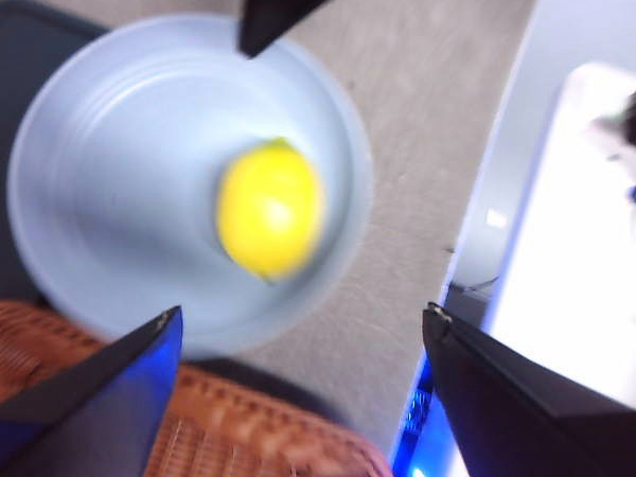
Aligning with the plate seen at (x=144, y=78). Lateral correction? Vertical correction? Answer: Depth aside, aligning with the plate seen at (x=144, y=78) needs a move of 101 millimetres to the left and 50 millimetres up.
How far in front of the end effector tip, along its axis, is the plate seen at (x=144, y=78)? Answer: The approach-axis offset between the TCP and the plate seen at (x=144, y=78) is 203 millimetres.
